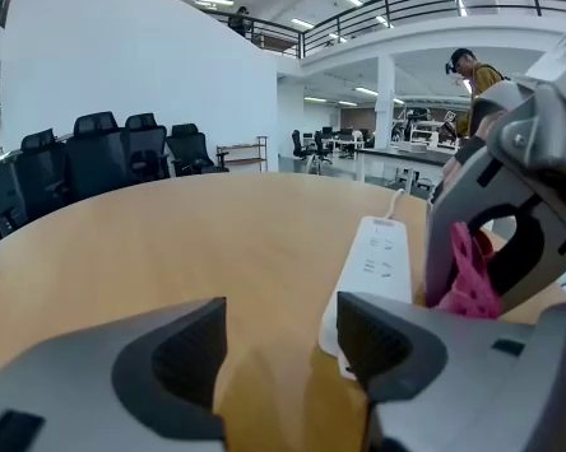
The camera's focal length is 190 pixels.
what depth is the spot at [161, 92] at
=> 185 centimeters.
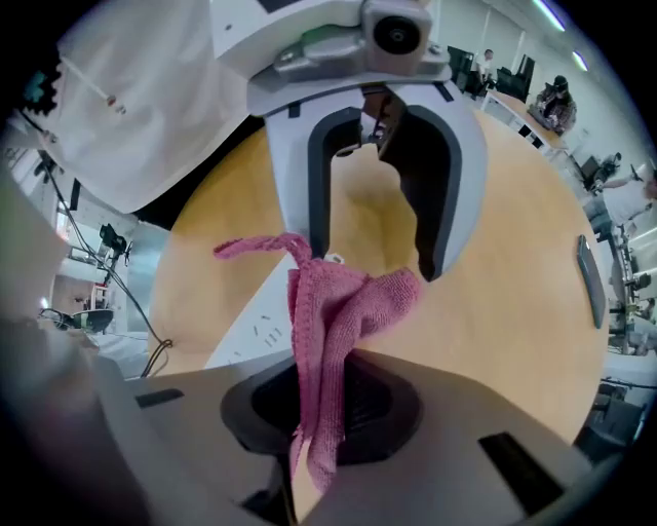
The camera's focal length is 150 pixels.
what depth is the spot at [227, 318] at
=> 17 centimeters.
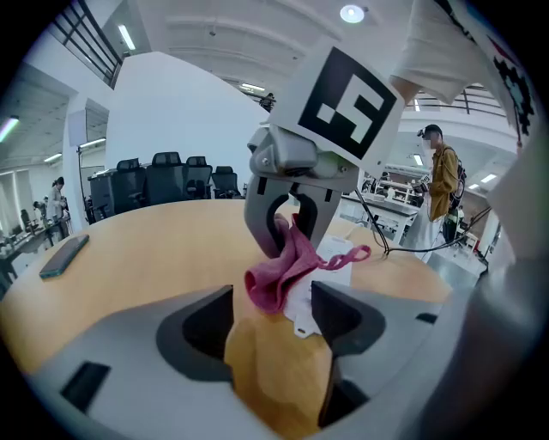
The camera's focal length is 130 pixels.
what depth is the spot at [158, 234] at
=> 25 centimeters.
